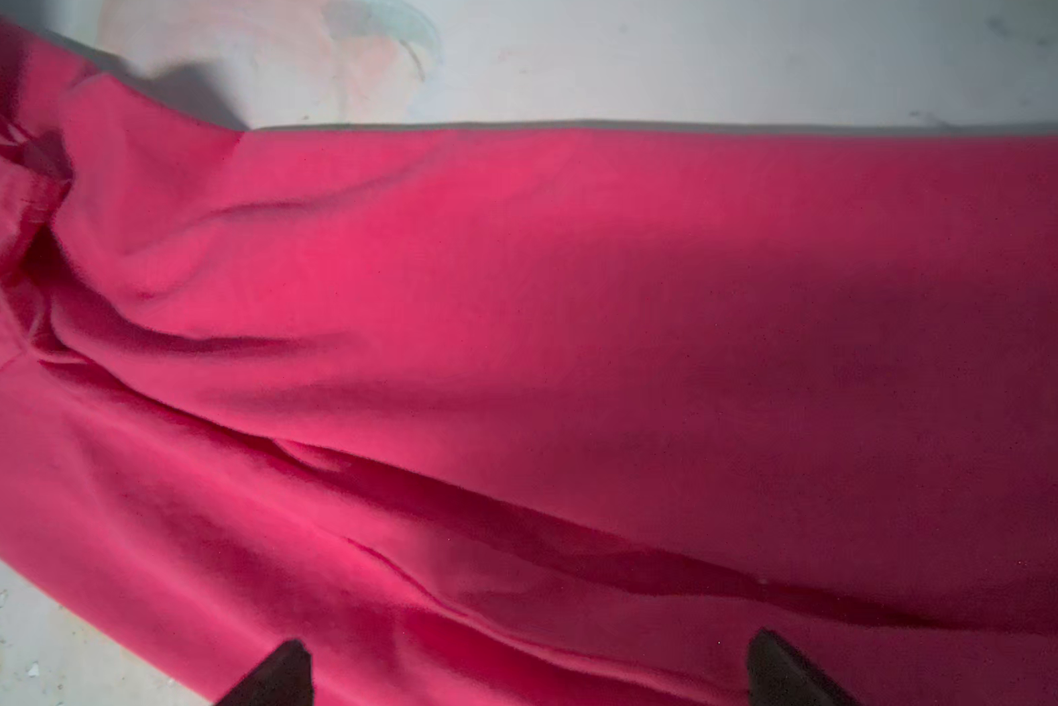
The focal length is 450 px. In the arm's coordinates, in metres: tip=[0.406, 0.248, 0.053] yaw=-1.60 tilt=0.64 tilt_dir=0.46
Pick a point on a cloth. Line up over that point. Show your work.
Cloth: at (513, 411)
Where the gripper would land: (549, 612)
Offset right in the image ≈ -0.010 m
Offset up in the image ≈ 0.050 m
Image right, in the arm's axes = (cos(yaw), sin(yaw)) = (cos(-1.60), sin(-1.60)) = (-0.029, -1.000)
Image up, in the arm's axes = (-sin(yaw), cos(yaw)) = (1.000, -0.029)
Move = offset right · image right + offset up · image up = -0.010 · (-0.029, -1.000) + 0.050 · (1.000, -0.029) = (0.050, 0.009) m
Goal = tip + move = (0.406, 0.248) + (0.050, 0.009) = (0.456, 0.257) m
Distance to move = √(0.050² + 0.009²) = 0.051 m
Lined up before the move (within 0.02 m)? 0.051 ≥ 0.02, so no
